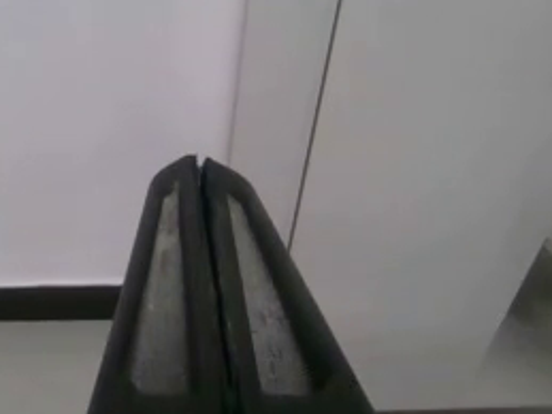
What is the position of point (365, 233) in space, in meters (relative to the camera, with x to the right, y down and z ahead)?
(0.071, 0.022, 0.606)

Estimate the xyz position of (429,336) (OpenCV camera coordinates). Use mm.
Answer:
(145, 126, 725)

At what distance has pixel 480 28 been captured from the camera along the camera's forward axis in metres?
0.499

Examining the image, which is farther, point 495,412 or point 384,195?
point 495,412

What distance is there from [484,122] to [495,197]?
82 mm

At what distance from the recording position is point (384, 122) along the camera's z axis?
53.2cm

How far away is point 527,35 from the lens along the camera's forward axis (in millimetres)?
512

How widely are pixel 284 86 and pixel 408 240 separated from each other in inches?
7.58

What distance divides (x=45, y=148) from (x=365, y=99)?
429 mm

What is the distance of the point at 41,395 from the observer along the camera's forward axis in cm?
88.1

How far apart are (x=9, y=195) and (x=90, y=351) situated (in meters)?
0.244

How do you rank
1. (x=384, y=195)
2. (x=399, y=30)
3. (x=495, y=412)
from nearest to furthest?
(x=399, y=30) → (x=384, y=195) → (x=495, y=412)

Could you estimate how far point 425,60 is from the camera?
19.87 inches

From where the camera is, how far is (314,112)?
0.516 meters

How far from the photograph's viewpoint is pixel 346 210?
58.3 cm

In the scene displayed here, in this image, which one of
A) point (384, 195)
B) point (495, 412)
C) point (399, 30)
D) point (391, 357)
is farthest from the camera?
point (495, 412)

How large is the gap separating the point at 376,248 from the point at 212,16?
0.296 metres

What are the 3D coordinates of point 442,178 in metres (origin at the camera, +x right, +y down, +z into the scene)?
(0.126, -0.022, 0.584)

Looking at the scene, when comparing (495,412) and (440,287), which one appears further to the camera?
(495,412)

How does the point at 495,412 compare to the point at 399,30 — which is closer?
the point at 399,30

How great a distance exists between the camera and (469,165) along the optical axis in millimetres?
580

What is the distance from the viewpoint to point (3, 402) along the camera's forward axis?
863 millimetres

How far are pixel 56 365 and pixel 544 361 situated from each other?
60.8 cm
